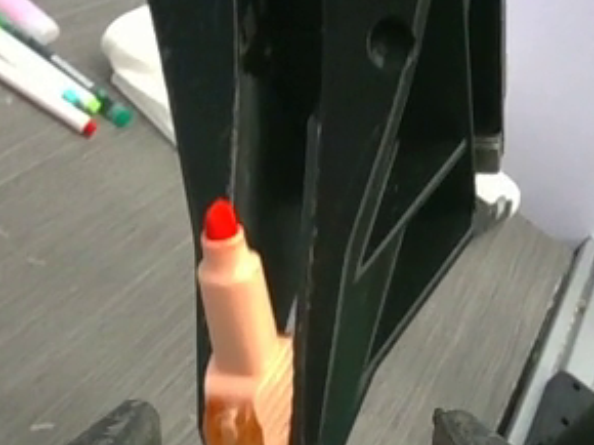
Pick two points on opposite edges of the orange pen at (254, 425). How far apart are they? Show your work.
True span ≈ 1.6 cm
Opposite edges: (206, 436), (290, 417)
Span in the image = sqrt((290 - 206)^2 + (436 - 417)^2) = 86 px
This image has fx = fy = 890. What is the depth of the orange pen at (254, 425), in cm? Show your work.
Depth = focal length * true span / span in the image = 890 * 1.6 / 86 = 16.6 cm
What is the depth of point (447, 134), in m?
0.19
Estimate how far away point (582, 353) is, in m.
0.61
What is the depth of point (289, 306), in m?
0.18
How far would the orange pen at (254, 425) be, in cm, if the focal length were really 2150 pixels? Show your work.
Depth = focal length * true span / span in the image = 2150 * 1.6 / 86 = 40.0 cm
